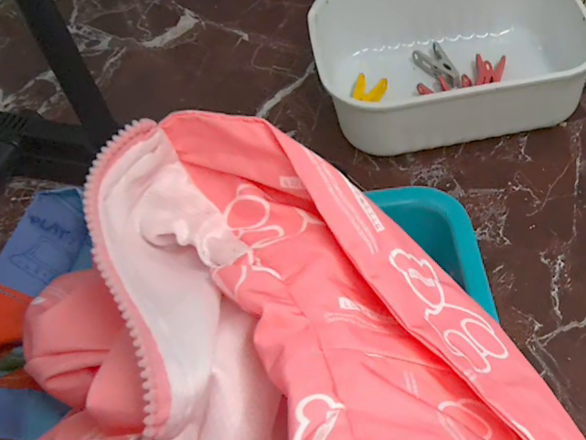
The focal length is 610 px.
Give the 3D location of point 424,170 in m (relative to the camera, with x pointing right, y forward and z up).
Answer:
(0.117, 0.540, 0.040)

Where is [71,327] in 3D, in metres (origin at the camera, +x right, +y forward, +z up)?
(-0.081, 0.268, -0.042)

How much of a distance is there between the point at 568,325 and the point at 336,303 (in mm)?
243

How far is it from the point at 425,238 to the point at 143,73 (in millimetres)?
388

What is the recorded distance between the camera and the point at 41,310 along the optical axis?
0.286 m

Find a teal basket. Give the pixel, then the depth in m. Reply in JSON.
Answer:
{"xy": [426, 211], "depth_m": 0.378}

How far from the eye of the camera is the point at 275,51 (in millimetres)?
673

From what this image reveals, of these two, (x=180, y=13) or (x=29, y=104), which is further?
(x=180, y=13)

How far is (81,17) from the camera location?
749 millimetres

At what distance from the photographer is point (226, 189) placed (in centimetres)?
31.7

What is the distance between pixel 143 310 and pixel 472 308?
5.68 inches

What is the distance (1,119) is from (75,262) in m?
0.273

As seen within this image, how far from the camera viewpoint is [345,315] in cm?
25.9

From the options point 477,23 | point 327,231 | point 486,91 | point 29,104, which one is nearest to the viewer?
point 327,231

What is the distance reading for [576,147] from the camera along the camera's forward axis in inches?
20.72

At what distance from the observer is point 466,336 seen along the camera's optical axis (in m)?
0.267

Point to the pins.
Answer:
(447, 72)

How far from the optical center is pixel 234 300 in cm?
28.2

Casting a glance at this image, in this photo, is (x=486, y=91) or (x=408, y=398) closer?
(x=408, y=398)
